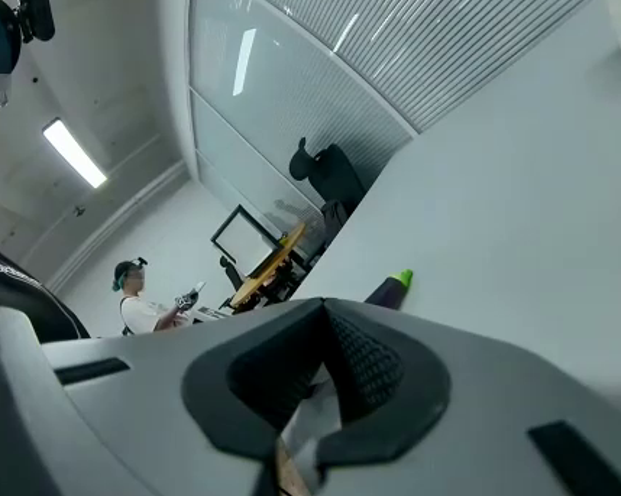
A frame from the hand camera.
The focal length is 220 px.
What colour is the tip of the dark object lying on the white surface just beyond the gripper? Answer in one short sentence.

The tip is bright green.

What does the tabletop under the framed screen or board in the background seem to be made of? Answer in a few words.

Wood, by the look of it

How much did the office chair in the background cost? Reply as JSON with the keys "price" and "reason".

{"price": null, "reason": "The photo doesn't show what the chair cost, so I can't tell."}

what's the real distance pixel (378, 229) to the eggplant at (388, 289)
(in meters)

0.28m

